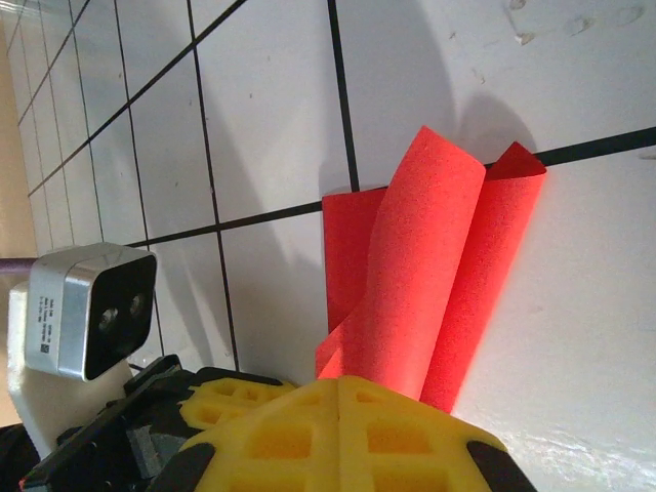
Q: Depth reading at point (x=402, y=306)? Answer in inches.
A: 4.7 inches
Q: Could you tell me how far apart point (x=169, y=453) and point (x=402, y=306) really are? Answer in inches.
A: 3.8 inches
Q: Which one is closer to the lens, point (x=208, y=55) or point (x=21, y=201), in this image?
A: point (x=208, y=55)
Q: Judging from the image, how far is point (x=222, y=245) from point (x=21, y=201)? Answer in inches.
A: 23.0 inches
